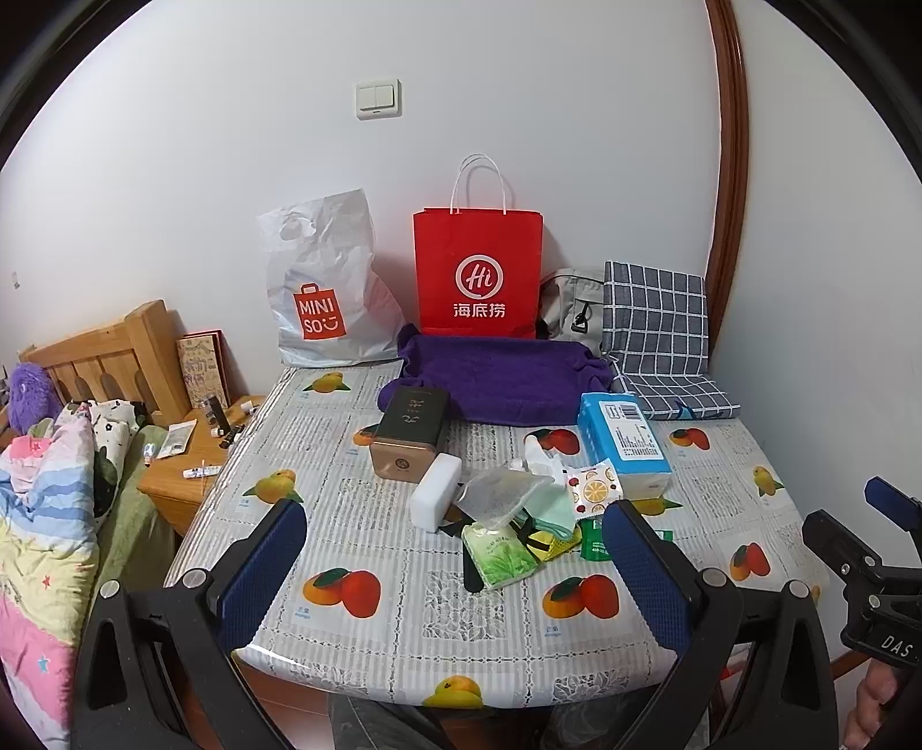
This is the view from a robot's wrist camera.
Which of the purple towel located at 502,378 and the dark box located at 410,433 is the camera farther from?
It's the purple towel.
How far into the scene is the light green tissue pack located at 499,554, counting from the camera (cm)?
Approximately 32.3 centimeters.
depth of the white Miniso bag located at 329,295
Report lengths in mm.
The depth is 537 millimeters.
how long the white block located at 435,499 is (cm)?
9.1 centimeters, roughly.
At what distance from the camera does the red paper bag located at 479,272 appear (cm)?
Maybe 60.5 centimeters.
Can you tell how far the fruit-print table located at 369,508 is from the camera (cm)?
Roughly 40.5 centimeters from the viewpoint.
